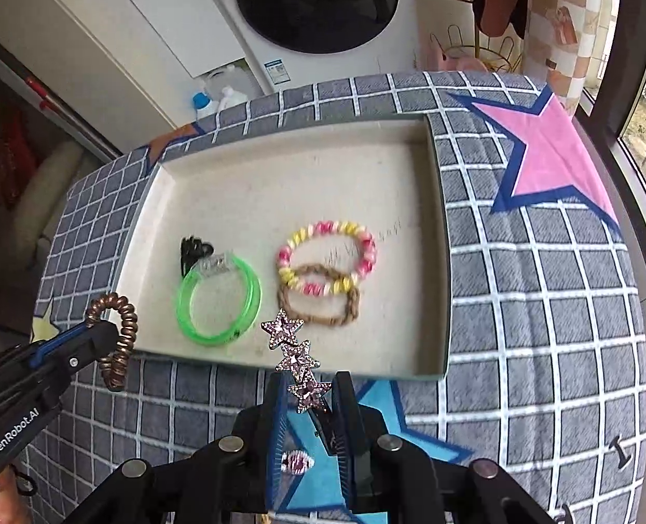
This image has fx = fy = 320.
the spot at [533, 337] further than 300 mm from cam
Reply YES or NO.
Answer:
NO
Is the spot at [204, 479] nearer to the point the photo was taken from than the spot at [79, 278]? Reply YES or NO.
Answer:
YES
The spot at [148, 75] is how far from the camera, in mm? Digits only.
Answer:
779
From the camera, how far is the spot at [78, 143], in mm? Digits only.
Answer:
876
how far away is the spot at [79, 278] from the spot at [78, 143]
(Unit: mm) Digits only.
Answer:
923
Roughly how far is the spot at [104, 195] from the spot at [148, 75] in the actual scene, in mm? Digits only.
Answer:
663
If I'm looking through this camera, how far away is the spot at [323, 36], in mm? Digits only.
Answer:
872
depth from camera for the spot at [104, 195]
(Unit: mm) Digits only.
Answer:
399
